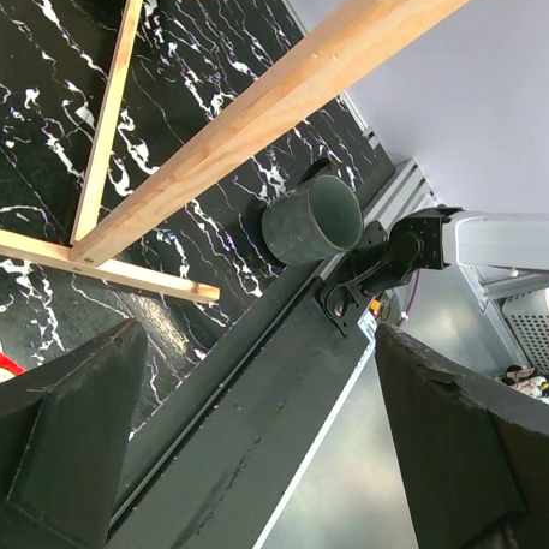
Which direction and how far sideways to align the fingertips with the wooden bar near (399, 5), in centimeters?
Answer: In the left-right direction, the wooden bar near (399, 5) is displaced from the claw by 4.4cm to the right.
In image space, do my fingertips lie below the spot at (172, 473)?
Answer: No.
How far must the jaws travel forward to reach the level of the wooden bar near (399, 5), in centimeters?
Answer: The axial distance from the jaws to the wooden bar near (399, 5) is 8.2cm.
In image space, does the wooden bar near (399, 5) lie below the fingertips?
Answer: No.
